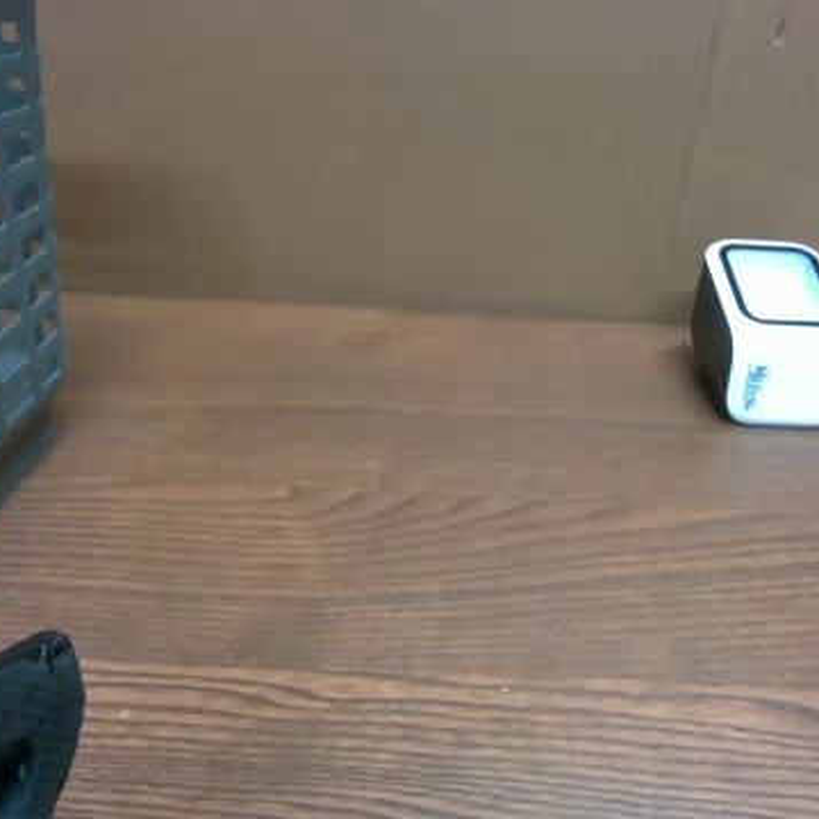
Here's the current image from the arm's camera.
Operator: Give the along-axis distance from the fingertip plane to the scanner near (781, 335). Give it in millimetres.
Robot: 361
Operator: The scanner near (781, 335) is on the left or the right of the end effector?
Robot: right
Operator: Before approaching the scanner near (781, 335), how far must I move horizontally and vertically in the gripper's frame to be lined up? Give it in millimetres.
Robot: right 199, down 87
